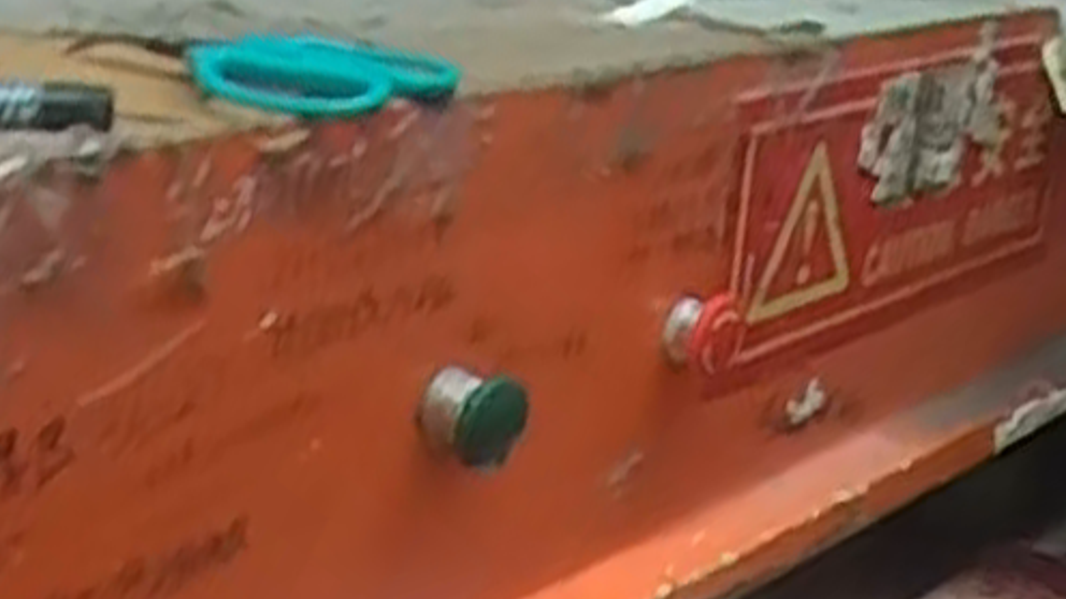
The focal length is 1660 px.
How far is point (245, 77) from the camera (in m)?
0.577
